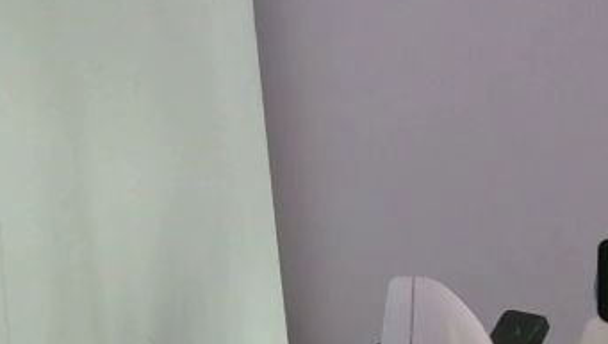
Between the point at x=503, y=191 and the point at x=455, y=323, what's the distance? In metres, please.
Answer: roughly 0.734 m
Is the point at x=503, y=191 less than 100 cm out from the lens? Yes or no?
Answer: yes
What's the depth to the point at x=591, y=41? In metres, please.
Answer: The depth is 0.796 m.
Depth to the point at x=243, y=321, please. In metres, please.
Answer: It's roughly 0.732 m from the lens.
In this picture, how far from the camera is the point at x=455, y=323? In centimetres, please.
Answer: That's 10.5 cm.
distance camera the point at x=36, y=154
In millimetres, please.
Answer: 489 mm or so.
